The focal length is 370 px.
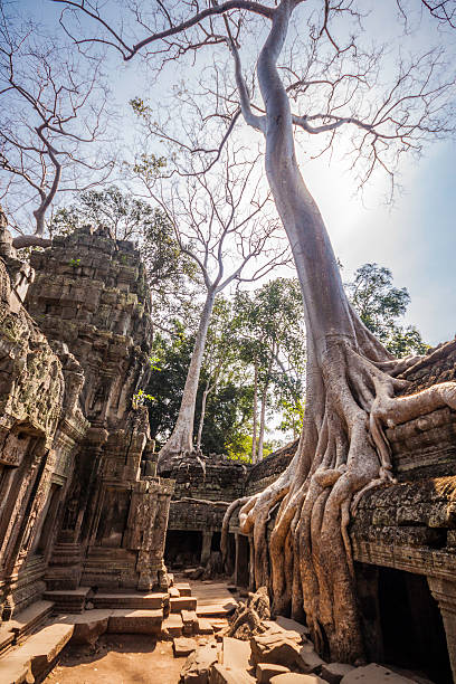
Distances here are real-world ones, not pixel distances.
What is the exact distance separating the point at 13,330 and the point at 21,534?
235cm

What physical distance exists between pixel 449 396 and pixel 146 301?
7459mm

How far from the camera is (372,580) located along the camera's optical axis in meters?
3.82

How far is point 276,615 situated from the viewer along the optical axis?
460 centimetres

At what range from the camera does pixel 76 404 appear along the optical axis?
16.5 ft

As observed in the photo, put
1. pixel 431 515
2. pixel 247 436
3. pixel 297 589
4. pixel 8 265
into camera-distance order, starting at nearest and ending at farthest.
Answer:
pixel 431 515
pixel 8 265
pixel 297 589
pixel 247 436

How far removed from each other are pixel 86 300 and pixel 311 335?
458 cm

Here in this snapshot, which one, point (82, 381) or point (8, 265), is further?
point (82, 381)

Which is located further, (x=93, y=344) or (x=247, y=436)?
(x=247, y=436)

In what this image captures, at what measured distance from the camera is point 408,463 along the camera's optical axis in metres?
4.12

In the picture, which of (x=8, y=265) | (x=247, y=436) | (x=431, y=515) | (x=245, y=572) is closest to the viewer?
(x=431, y=515)

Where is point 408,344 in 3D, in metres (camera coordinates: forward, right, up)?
(13.93, 6.87, -0.11)

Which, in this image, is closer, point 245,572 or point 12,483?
point 12,483

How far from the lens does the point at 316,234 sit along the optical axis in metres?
7.32

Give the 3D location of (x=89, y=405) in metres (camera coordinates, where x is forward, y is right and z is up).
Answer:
(6.90, -2.60, -1.19)

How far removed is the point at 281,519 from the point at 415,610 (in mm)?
1777

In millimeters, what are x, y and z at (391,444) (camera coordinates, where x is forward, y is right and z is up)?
(4375, 1958, -1223)

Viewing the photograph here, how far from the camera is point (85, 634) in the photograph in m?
4.16

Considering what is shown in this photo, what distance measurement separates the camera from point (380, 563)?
10.9ft

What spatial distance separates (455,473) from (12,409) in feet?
13.2

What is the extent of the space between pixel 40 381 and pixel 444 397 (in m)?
4.11

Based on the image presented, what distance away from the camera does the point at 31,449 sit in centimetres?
400

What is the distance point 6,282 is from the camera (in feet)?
9.82
